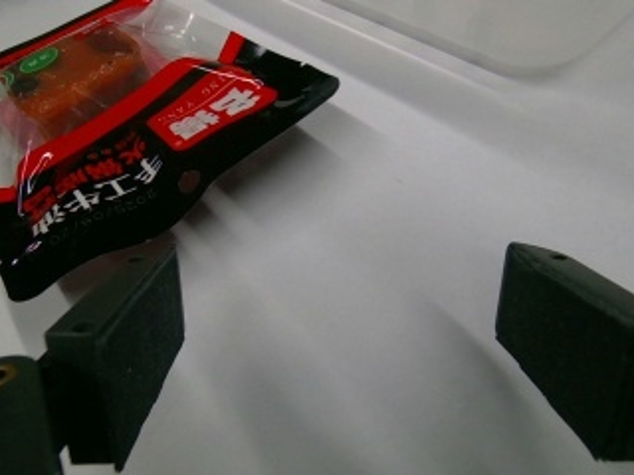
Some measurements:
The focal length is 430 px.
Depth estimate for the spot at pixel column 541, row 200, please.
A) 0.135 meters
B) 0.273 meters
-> A
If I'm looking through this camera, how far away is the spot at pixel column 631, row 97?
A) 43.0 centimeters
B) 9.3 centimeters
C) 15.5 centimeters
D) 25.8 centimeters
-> C
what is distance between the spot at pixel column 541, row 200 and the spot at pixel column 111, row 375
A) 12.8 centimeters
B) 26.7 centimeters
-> A
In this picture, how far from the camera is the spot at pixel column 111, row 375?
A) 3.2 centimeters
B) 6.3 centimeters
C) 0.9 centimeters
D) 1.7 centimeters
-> B
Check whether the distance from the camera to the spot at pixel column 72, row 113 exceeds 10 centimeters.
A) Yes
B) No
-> A
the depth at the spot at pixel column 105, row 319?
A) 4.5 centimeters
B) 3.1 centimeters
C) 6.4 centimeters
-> C
